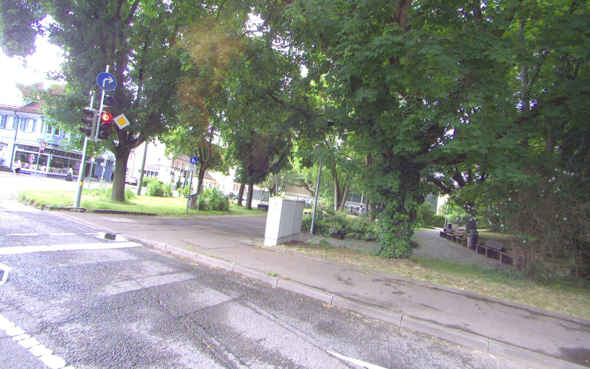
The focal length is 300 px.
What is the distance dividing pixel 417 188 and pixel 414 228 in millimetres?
1084

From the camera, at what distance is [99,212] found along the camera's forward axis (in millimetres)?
11036

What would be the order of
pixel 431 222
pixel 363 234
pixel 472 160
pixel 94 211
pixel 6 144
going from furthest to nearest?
pixel 431 222, pixel 6 144, pixel 363 234, pixel 94 211, pixel 472 160

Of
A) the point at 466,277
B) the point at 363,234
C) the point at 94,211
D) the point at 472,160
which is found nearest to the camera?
the point at 472,160

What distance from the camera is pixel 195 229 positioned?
416 inches

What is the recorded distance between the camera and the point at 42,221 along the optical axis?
26.1 ft

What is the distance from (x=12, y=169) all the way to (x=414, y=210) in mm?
47213

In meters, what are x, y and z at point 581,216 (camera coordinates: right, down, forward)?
(6.91, 0.56, 7.35)

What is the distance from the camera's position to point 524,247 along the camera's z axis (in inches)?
314

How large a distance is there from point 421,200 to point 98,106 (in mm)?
13040

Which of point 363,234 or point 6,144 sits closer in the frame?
point 363,234

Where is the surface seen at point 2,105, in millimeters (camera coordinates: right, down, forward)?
(-36202, -10280, 37350)

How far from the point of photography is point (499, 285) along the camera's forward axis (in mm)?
6814

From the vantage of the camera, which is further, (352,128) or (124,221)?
(124,221)

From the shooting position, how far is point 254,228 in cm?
1371

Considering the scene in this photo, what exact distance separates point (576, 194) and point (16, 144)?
50781 millimetres

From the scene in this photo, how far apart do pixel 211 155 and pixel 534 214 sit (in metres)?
27.9

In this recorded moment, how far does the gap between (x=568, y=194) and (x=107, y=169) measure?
5276 cm

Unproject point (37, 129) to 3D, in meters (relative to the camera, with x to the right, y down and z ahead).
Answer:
(-31.34, -7.31, 36.71)

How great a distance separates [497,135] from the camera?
6571mm

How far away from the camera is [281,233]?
849 centimetres

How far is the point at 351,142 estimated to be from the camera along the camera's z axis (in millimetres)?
7399
